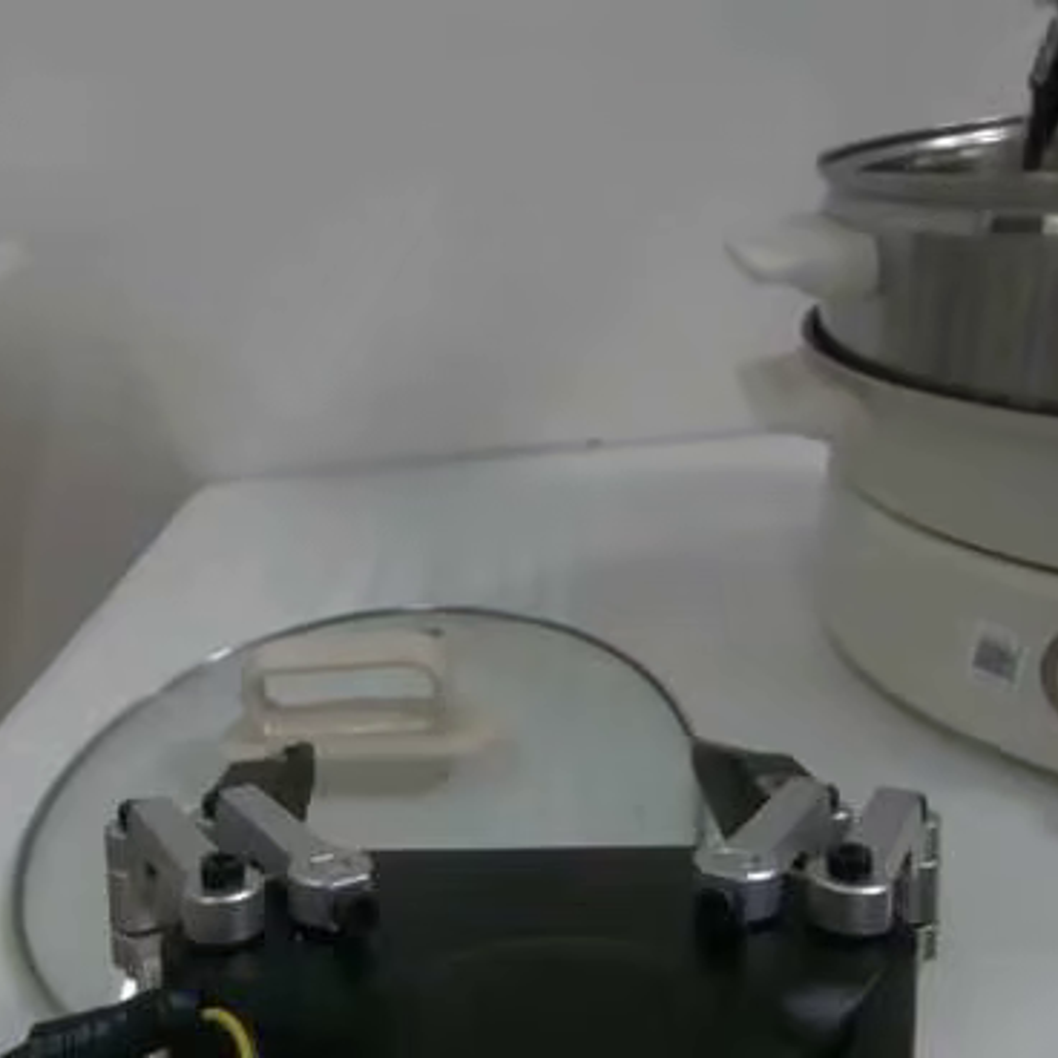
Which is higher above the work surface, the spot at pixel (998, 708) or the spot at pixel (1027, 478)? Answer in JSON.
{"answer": "spot at pixel (1027, 478)"}
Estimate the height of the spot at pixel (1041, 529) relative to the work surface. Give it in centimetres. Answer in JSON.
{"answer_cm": 10.5}
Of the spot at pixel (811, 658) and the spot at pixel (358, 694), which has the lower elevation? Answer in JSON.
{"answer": "spot at pixel (811, 658)"}
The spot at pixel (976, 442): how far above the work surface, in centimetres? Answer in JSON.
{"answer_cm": 13.1}
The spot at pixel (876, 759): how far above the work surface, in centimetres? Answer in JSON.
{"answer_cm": 0.0}
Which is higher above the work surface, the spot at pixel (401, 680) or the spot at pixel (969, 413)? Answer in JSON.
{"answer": "spot at pixel (969, 413)"}
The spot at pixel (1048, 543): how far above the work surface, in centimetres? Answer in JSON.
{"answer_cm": 10.0}
